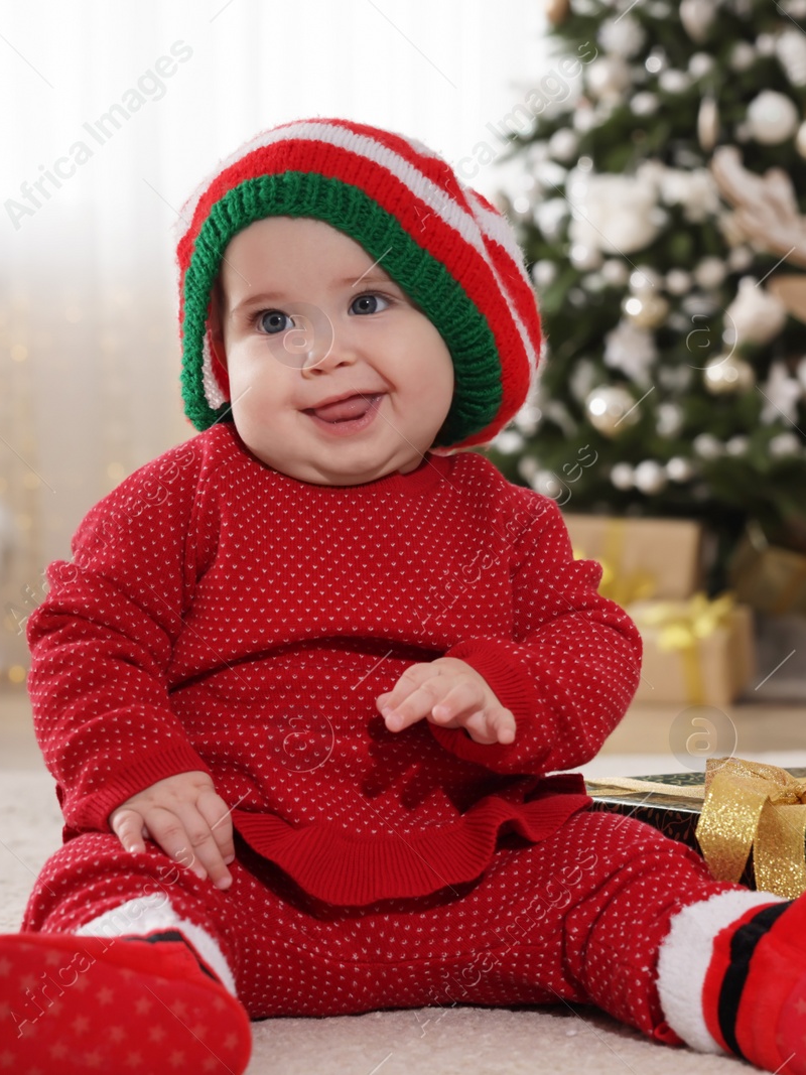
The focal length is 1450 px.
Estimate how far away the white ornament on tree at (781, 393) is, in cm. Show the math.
Opposite edges: (780, 361), (773, 423)
True span ≈ 10.7 cm
Span in pixels = √((780 − 773)² + (423 − 361)²) = 62 px
Depth = focal length × true span ÷ span in pixels = 1450 × 10.7 ÷ 62 = 250.2 cm
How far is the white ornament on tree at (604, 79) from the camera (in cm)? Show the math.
Opposite edges: (584, 79), (629, 79)
True span ≈ 8.2 cm
Span in pixels = 629 − 584 = 45 px
Depth = focal length × true span ÷ span in pixels = 1450 × 8.2 ÷ 45 = 264.2 cm
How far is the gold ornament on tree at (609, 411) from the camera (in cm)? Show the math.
Opposite edges: (586, 412), (639, 412)
True span ≈ 9.2 cm
Span in pixels = 639 − 586 = 53 px
Depth = focal length × true span ÷ span in pixels = 1450 × 9.2 ÷ 53 = 251.7 cm
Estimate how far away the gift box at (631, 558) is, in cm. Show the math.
Opposite edges: (564, 522), (700, 530)
True span ≈ 23.2 cm
Span in pixels = √((700 − 564)² + (530 − 522)²) = 136 px
Depth = focal length × true span ÷ span in pixels = 1450 × 23.2 ÷ 136 = 247.4 cm
